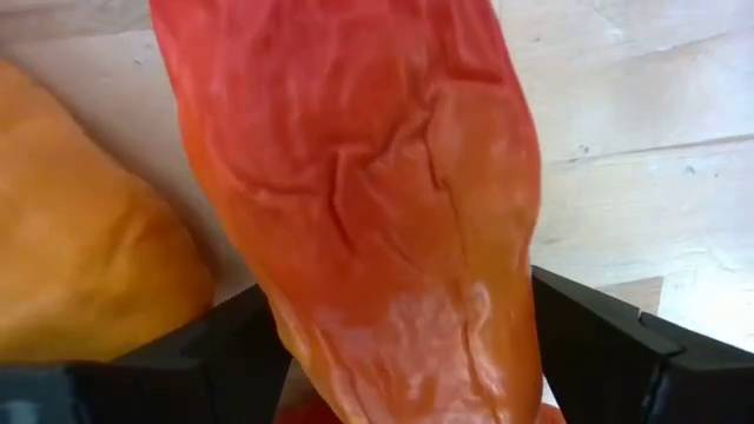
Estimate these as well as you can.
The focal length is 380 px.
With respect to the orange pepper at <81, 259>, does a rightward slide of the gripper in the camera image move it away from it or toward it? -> away from it
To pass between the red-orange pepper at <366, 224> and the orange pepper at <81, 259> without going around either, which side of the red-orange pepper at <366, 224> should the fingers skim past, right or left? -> left
